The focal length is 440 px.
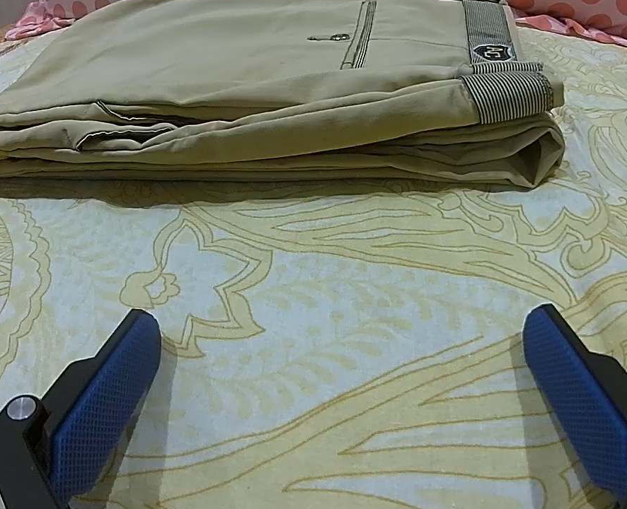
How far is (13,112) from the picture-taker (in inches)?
6.43

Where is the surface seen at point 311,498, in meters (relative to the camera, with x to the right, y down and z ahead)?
(-0.001, 0.057, 0.090)

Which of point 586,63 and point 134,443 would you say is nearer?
point 134,443

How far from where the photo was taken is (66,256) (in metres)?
0.15

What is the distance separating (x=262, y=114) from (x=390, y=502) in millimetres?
129

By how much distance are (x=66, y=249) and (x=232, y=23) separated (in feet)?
0.64

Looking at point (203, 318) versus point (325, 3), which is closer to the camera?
point (203, 318)

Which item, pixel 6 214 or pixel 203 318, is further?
pixel 6 214

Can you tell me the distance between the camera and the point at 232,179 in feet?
0.57

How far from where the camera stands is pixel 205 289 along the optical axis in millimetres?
139

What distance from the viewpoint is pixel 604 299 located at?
0.12m

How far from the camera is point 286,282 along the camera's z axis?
139mm

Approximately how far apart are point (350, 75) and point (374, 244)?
0.222 ft

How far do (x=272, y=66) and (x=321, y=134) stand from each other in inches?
3.41

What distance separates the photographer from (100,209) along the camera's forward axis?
0.17 m

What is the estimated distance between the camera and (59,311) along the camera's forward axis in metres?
0.13

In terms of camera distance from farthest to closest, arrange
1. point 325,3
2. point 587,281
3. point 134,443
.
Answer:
point 325,3
point 587,281
point 134,443

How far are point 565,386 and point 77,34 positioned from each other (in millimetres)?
372

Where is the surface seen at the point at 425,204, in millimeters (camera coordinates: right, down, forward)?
(42, -18, 161)

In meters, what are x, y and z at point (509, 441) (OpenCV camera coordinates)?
(0.048, 0.049, 0.095)

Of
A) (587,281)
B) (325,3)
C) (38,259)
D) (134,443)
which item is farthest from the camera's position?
(325,3)

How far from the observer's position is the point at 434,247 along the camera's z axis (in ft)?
0.48

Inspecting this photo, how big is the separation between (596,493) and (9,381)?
0.549ft
